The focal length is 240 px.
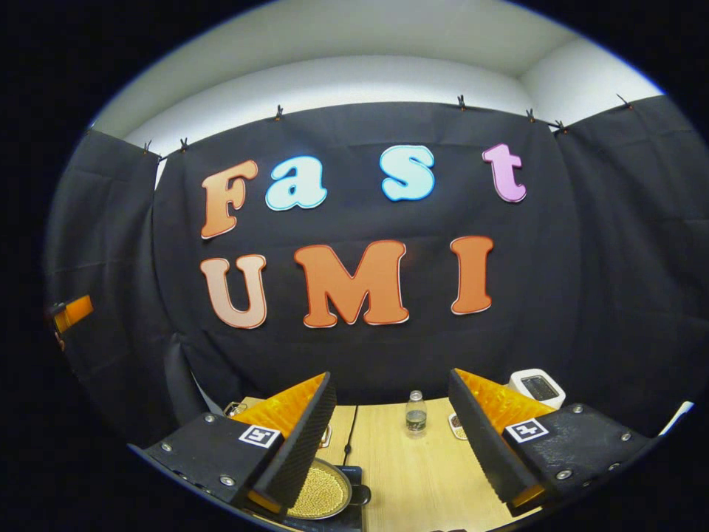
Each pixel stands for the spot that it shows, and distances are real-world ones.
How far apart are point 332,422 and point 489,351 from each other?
63.5cm

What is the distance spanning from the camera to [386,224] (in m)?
0.73

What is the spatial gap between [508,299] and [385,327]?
1.486 feet

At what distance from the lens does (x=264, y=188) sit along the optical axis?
777mm

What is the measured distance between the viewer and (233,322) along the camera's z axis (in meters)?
0.83

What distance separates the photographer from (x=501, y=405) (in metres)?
0.07

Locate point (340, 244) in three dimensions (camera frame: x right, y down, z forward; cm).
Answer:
(-4.6, -7.5, 74.6)

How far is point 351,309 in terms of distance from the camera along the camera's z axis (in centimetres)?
75.6

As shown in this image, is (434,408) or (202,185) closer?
(434,408)

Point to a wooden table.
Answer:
(422,473)

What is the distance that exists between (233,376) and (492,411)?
3.705ft

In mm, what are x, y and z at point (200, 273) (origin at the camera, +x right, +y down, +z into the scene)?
(-648, 31, 840)

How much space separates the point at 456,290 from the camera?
28.40 inches

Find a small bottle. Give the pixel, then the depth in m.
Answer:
[416, 411], 0.495 m

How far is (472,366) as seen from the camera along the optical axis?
73.3cm

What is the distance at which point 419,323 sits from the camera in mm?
739

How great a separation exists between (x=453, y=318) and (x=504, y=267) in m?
0.27
